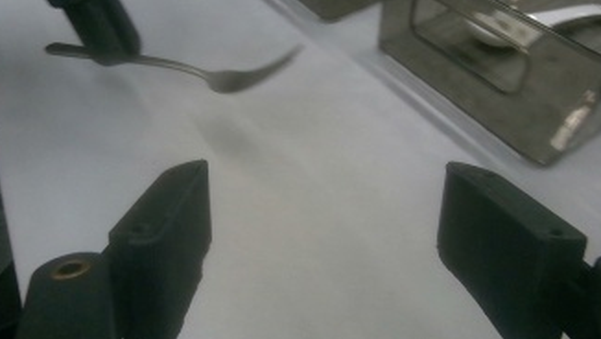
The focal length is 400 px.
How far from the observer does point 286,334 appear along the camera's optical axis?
0.184 m

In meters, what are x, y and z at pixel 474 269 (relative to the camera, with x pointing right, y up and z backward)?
(0.038, -0.022, -0.088)

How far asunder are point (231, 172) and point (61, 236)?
3.96 inches

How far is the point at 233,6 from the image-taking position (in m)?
0.352

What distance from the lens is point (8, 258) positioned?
0.875 feet

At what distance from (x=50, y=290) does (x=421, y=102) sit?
0.823 feet

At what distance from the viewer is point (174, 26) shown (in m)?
0.337

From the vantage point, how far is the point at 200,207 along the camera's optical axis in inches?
3.54

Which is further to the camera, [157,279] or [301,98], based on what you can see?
[301,98]

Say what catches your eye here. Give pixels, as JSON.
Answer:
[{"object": "fork", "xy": [214, 78]}]

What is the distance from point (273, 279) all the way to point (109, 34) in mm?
175

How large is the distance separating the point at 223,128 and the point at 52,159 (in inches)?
4.42

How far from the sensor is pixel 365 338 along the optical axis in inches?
7.17

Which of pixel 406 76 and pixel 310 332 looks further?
pixel 406 76

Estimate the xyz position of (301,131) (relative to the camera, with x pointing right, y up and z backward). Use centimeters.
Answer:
(0.0, 2.5, -25.9)

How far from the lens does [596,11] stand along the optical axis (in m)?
0.302

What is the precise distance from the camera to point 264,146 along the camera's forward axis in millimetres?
252

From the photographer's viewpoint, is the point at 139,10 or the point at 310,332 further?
the point at 139,10
